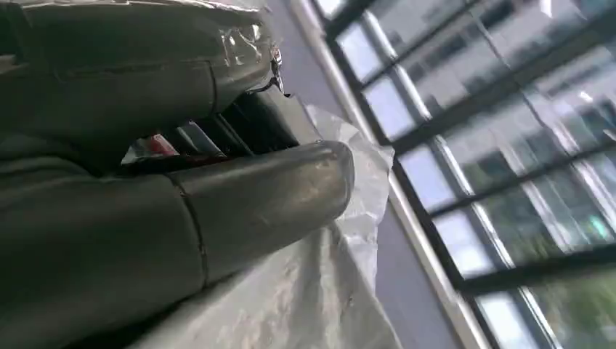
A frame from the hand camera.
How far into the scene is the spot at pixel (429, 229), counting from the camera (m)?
2.402 meters
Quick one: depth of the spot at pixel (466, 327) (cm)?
218.9 centimeters
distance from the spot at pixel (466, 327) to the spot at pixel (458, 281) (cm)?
31.9 centimeters
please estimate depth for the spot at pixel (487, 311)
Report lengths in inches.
90.3 inches
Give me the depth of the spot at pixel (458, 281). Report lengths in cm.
235.9 centimeters
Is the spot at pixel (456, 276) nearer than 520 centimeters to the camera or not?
Yes
